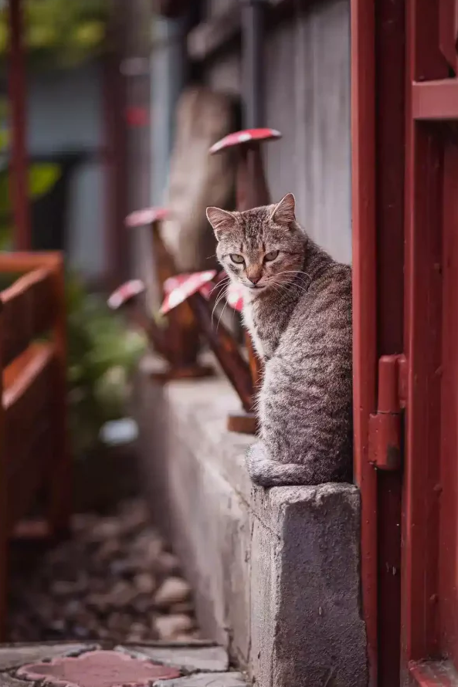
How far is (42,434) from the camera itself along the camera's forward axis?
4.69 m

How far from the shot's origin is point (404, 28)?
7.82 ft

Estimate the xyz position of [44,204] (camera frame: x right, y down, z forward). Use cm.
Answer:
(-168, -127, 920)

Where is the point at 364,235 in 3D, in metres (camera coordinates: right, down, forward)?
(0.32, -0.26, 2.42)

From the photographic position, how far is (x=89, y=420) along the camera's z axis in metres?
6.06

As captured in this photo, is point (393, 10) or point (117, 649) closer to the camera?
point (393, 10)

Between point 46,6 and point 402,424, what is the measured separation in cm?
720

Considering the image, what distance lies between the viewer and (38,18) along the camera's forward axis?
341 inches

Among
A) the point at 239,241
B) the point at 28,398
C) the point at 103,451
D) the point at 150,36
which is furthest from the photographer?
the point at 150,36

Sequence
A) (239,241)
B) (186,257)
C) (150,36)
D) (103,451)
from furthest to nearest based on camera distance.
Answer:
(150,36)
(103,451)
(186,257)
(239,241)

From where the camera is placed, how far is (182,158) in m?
5.23

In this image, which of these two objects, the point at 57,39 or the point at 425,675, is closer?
the point at 425,675

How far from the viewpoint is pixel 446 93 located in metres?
2.18

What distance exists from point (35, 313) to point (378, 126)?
233cm

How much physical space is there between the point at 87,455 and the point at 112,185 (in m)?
4.37

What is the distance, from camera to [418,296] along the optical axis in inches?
93.9

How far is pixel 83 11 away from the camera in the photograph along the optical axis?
884cm

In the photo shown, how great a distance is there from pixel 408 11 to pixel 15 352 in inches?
81.0

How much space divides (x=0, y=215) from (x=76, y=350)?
128cm

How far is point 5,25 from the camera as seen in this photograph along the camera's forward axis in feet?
27.6

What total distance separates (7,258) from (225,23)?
5.34 feet

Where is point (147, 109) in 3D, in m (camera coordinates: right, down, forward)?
(-0.72, -2.09, 9.04)

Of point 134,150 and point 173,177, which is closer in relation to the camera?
point 173,177
